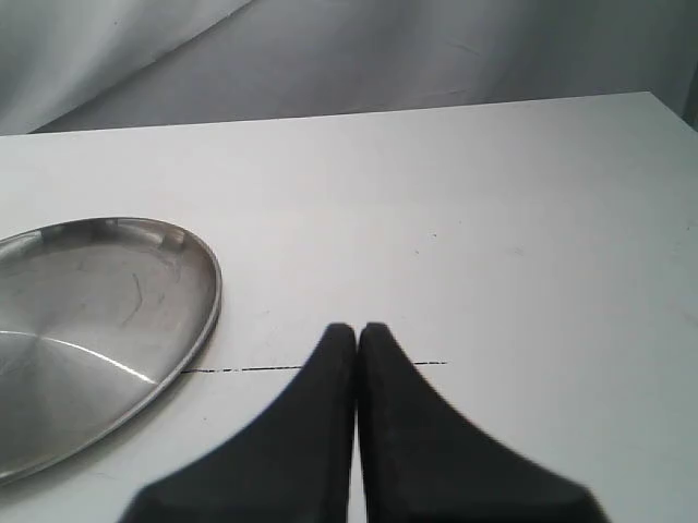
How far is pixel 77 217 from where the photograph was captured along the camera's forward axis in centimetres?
52.7

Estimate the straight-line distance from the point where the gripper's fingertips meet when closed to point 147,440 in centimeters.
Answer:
23.8

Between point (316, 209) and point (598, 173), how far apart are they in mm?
271

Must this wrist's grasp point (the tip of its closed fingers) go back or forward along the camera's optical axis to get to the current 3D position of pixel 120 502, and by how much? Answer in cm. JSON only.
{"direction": "forward", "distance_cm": 16.2}

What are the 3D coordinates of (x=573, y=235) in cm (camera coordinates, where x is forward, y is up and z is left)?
(44.2, 0.3, -18.4)

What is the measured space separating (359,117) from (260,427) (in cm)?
62.4

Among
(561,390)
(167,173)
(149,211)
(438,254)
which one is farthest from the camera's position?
(167,173)

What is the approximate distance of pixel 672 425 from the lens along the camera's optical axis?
0.29 meters

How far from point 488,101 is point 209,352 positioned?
762 millimetres

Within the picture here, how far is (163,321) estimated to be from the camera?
0.39 m

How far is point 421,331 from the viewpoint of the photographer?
36.6 cm

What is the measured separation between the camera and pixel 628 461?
0.28 meters

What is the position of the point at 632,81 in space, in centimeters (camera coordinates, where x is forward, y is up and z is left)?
(94.0, 27.5, -49.2)

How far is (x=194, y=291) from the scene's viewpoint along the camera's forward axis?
1.345 feet

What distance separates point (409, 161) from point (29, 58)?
72.0 centimetres

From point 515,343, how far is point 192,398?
0.21 meters

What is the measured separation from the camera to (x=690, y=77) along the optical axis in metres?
0.94

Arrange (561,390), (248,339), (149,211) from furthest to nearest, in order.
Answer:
(149,211), (248,339), (561,390)

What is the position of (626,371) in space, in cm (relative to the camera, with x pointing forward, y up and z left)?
(32.7, -7.9, -16.8)

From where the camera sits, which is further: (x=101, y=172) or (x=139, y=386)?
(x=101, y=172)

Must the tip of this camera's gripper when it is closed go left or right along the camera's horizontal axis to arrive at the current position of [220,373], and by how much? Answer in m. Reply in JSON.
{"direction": "left", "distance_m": 0.084}

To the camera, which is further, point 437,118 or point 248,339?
point 437,118

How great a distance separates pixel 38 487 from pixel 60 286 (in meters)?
0.18

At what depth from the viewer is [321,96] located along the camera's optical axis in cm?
96.4

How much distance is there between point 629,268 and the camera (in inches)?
15.90

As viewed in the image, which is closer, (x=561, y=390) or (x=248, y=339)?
(x=561, y=390)

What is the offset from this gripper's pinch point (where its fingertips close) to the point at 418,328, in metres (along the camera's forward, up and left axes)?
(0.249, -0.027, -0.047)
